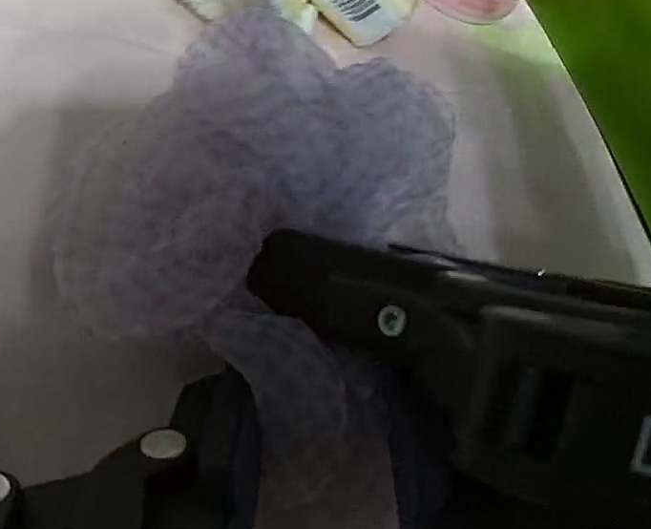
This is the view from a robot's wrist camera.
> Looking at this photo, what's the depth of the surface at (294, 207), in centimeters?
roughly 11.8 cm
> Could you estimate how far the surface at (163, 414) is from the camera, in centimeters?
roughly 11.7 cm
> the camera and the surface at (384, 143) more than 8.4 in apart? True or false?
false
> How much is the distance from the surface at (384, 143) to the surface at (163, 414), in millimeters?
roughly 76 mm
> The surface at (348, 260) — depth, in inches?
roughly 3.9 in
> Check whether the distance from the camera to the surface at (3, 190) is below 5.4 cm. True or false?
false
